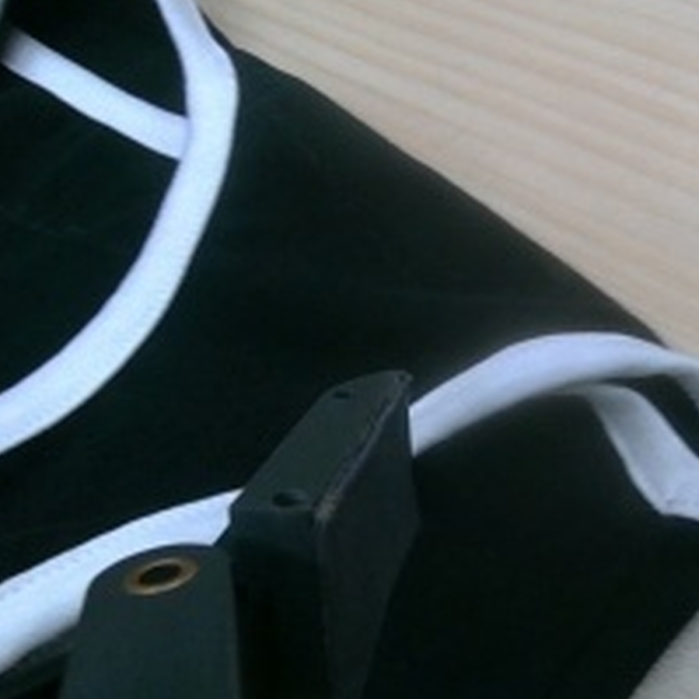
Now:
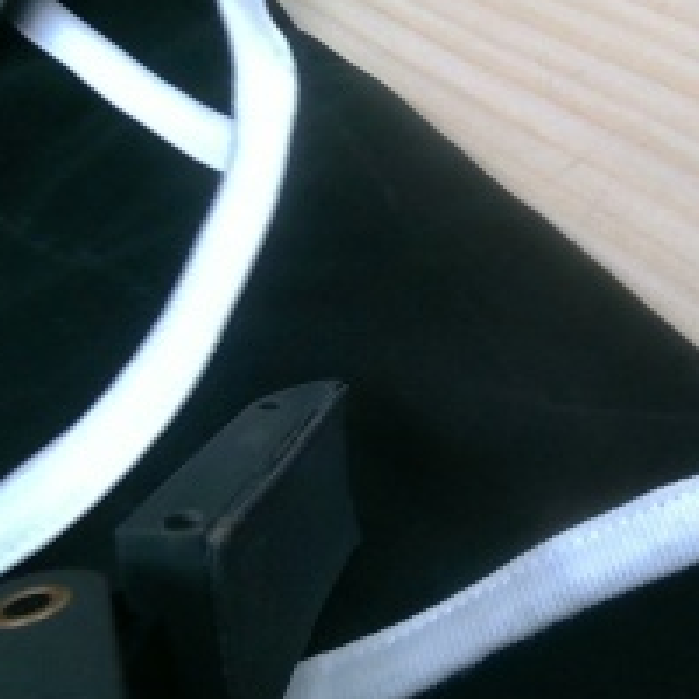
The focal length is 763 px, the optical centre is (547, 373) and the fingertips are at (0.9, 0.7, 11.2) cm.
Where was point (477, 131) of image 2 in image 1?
[379, 114]
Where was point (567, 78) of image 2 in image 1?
[454, 71]
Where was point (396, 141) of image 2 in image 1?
[314, 124]
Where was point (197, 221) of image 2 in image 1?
[160, 198]
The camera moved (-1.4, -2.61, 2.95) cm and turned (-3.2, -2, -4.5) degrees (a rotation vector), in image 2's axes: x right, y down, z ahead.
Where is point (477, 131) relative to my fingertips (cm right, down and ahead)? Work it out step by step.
In image 1: (379, 114)
Lens distortion: small
Corrected for the turn = (379, 114) rotated by (3.2, 2, 4.5) degrees = (426, 56)
Shift in y = 56 - 131 = -75 px
Pixels from centre = 56 - 373 = -317 px
Depth = (focal length * move down - pixels from centre * move ahead) / shift = (763 * (-2.61) - (-317) * 2.95) / (-75) = (-1991.43 - (-935.15)) / (-75) = -1056.28 / (-75) = 14.1 cm
Right of the camera = (x - centre x) * depth / focal length = (477 - 547) * 14.1 / 763 = -1.3 cm
Down from the camera = (y - centre y) * depth / focal length = (131 - 373) * 14.1 / 763 = -4.5 cm
Offset = (right, down, depth) - fingertips = (-1.3, -4.5, 14.1) - (0.9, 0.7, 11.2) = (-2.2, -5.2, 2.9) cm
Between the fingers? no
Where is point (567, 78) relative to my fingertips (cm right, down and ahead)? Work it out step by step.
In image 1: (454, 71)
Lens distortion: small
Corrected for the turn = (454, 71) rotated by (3.2, 2, 4.5) degrees = (505, 16)
Shift in x = 505 - 567 = -62 px
Pixels from centre = 505 - 547 = -42 px
Depth = (focal length * move right - pixels from centre * move ahead) / shift = (763 * (-1.4) - (-42) * 2.95) / (-62) = (-1068.2 - (-123.9)) / (-62) = -944.3 / (-62) = 15.2 cm
Right of the camera = (x - centre x) * depth / focal length = (567 - 547) * 15.2 / 763 = 0.4 cm
Down from the camera = (y - centre y) * depth / focal length = (78 - 373) * 15.2 / 763 = -5.9 cm
Offset = (right, down, depth) - fingertips = (0.4, -5.9, 15.2) - (0.9, 0.7, 11.2) = (-0.5, -6.6, 4.0) cm
Between the fingers? no
